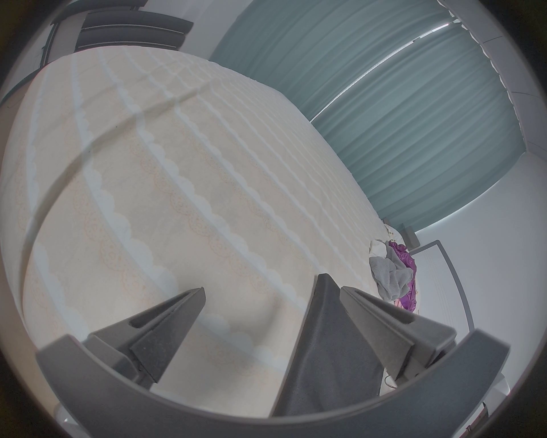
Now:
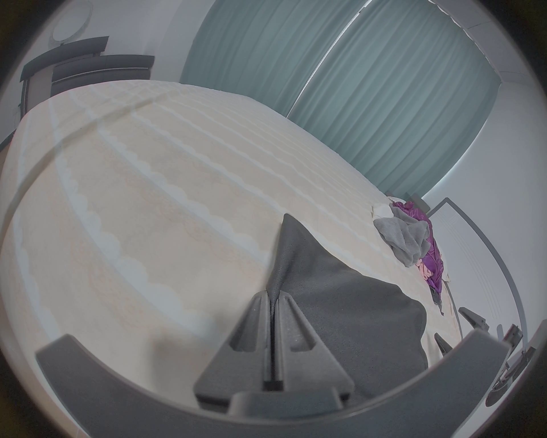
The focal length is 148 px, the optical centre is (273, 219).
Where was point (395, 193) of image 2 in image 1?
[391, 221]
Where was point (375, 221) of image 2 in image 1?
[370, 259]
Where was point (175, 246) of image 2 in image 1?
[247, 299]
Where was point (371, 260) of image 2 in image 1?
hidden
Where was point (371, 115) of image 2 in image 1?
[391, 144]
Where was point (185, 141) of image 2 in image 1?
[236, 167]
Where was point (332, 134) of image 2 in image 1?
[349, 151]
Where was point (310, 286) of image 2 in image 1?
[324, 324]
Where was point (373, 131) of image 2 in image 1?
[388, 160]
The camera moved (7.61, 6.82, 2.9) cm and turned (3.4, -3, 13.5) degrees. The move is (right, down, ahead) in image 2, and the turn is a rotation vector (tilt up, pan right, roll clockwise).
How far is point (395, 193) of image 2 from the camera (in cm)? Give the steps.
Match in image 1: (391, 221)
Lens distortion: too large to triangulate
Estimated depth: about 133.6 cm
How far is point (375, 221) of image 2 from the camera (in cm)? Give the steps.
Match in image 1: (370, 259)
Lens distortion: too large to triangulate
Estimated depth: about 37.2 cm
